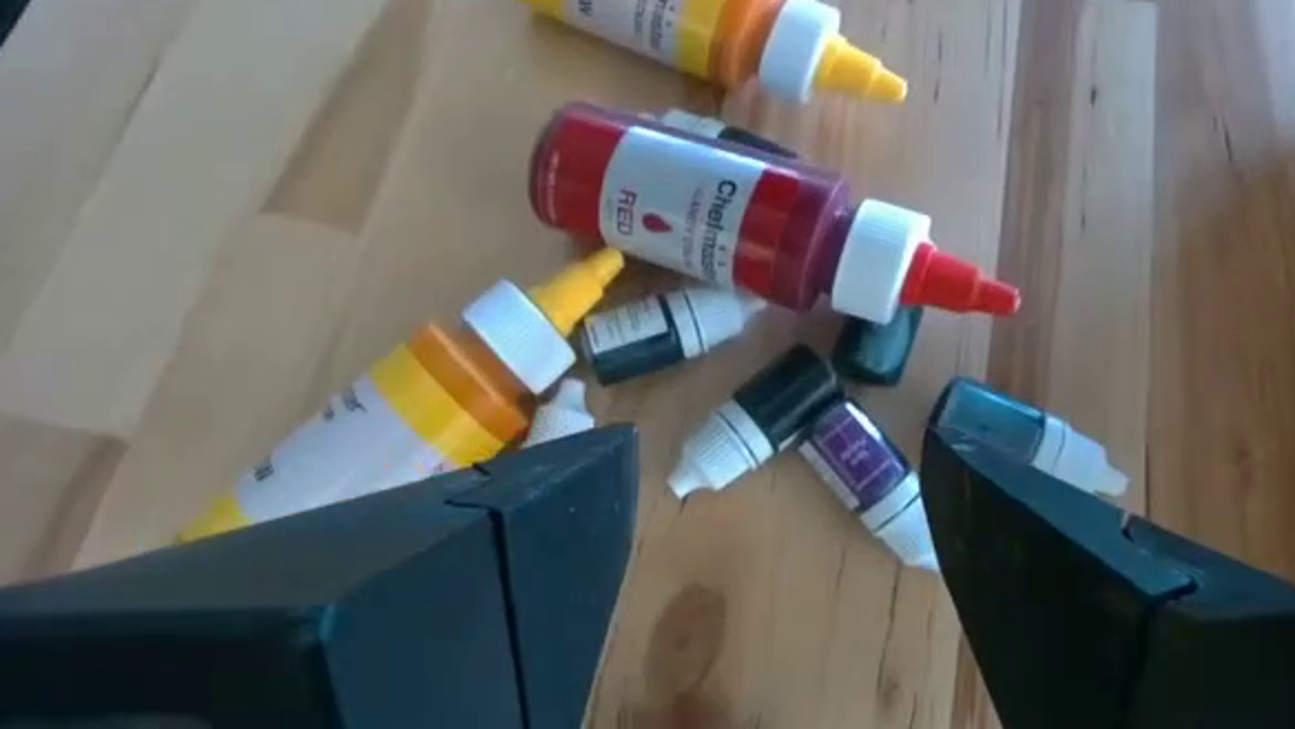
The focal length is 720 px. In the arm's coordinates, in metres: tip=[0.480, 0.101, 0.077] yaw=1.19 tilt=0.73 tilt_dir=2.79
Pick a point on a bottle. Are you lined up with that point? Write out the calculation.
Bottle: pixel (716, 209)
Going straight down, the gripper lands at: (768, 519)
Error right in the image: about -0.012 m
Error up in the image: about 0.064 m
Image right, in the arm's axes = (cos(yaw), sin(yaw)) = (cos(1.19), sin(1.19)) = (0.372, 0.928)
Image up, in the arm's axes = (-sin(yaw), cos(yaw)) = (-0.928, 0.372)
Move = error right * image right + error up * image up = -0.012 * (0.372, 0.928) + 0.064 * (-0.928, 0.372) = (-0.064, 0.013) m
Goal = tip + move = (0.480, 0.101) + (-0.064, 0.013) = (0.416, 0.114) m
Length of the move = sqrt((-0.064)^2 + 0.013^2) = 0.065 m
Lined up (within 0.02 m)? 0.065 >= 0.02, so no
